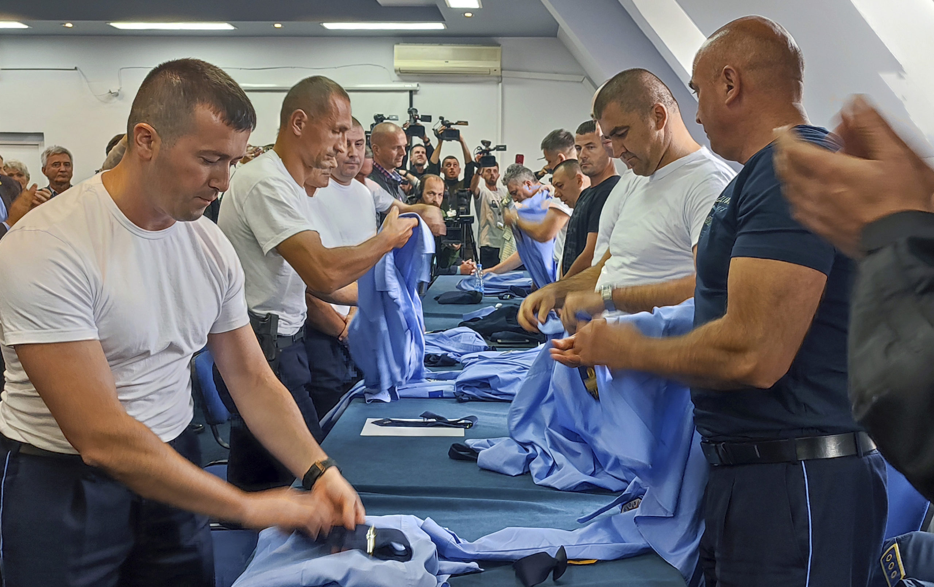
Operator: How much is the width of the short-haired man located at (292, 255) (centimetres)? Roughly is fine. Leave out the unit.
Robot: 49
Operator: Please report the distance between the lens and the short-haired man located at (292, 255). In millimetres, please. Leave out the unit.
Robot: 3182
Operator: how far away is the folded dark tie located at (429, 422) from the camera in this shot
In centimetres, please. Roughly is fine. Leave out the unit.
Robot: 352
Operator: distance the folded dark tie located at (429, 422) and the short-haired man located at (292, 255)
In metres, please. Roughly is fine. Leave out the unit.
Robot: 0.72
